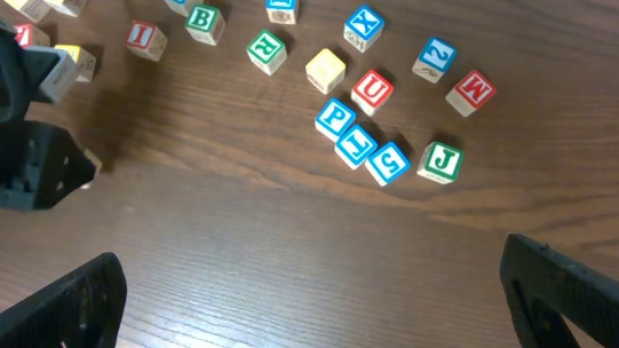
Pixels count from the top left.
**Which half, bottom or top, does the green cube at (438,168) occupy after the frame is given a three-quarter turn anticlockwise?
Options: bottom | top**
bottom

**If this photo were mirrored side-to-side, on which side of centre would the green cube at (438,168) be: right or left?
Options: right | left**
left

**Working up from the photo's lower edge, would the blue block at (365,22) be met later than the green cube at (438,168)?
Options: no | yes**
yes

